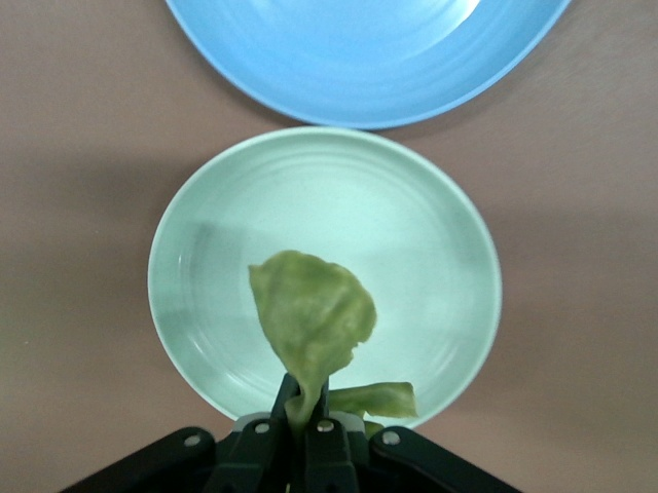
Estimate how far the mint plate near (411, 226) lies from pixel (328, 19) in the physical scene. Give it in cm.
Roughly 11.4 cm.
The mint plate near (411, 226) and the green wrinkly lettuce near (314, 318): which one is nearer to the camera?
the green wrinkly lettuce
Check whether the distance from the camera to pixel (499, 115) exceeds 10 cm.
Yes.
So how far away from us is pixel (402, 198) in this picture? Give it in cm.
Pixel (402, 198) sits about 21.5 cm away.
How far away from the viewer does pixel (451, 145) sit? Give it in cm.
Around 21.9 cm.
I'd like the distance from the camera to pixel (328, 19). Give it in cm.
Maybe 19.6 cm.
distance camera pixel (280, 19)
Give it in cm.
Pixel (280, 19) sits about 19.7 cm away.
